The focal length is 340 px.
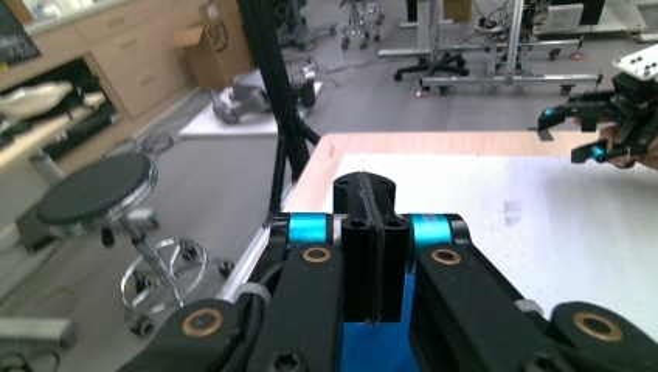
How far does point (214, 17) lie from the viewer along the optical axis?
2.603 metres

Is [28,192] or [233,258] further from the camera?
[28,192]

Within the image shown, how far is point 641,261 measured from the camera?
1.331ft

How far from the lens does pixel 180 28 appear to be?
2808 mm

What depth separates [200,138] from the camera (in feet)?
7.364

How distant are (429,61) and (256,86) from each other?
1.204 metres

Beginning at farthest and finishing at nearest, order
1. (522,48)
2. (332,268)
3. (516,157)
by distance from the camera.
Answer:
(522,48), (516,157), (332,268)

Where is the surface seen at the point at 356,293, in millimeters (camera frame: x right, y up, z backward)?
(7, -28, -88)

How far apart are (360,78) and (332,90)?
0.834 feet

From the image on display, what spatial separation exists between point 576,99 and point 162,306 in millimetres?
1334

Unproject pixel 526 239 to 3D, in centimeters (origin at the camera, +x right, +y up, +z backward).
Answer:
(27.0, -7.4, -45.8)

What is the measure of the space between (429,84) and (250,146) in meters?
1.167

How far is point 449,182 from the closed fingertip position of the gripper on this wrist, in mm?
501

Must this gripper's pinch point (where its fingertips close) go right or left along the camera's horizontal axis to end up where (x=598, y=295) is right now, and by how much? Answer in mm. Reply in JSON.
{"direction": "right", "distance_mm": 300}

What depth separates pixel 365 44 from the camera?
3.063 metres

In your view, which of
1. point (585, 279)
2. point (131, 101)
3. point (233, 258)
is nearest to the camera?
point (585, 279)

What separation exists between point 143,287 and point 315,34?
2948 mm

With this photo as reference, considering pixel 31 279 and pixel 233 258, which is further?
pixel 31 279

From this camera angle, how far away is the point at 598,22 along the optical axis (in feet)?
7.536

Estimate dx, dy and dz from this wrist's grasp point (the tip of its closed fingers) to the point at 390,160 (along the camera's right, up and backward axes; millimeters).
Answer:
(108, 56, -537)

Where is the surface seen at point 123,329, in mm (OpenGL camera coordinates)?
(-745, -520, -1208)

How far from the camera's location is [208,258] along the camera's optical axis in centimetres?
135.8

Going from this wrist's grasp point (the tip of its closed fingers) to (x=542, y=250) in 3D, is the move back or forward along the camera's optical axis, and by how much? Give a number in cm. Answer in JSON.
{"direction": "forward", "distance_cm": 32.7}

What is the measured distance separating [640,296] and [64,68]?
2752mm

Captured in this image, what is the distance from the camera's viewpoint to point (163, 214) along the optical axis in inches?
66.32

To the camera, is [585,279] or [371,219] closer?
[371,219]

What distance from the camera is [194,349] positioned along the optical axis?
0.166 feet
